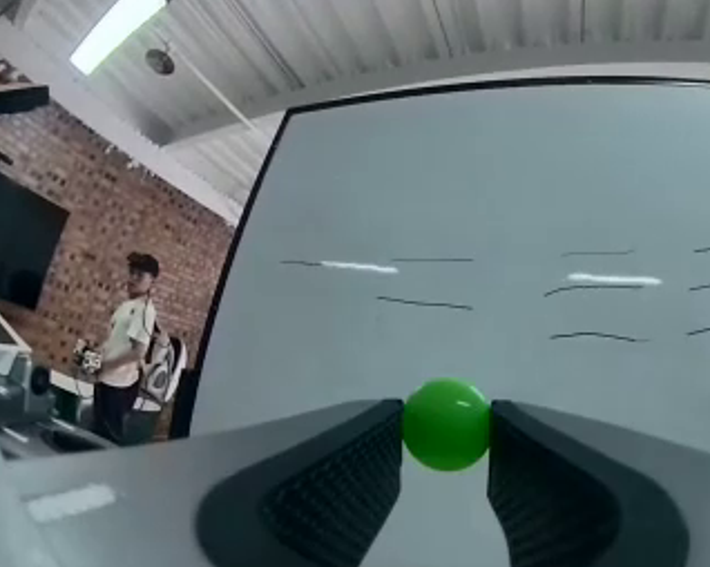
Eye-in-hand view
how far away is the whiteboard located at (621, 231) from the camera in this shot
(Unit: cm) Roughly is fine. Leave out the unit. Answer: 34
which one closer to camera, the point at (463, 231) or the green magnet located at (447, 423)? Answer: green magnet located at (447, 423)
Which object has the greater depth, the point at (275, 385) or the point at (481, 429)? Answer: point at (275, 385)
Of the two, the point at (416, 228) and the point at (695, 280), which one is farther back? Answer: point at (416, 228)
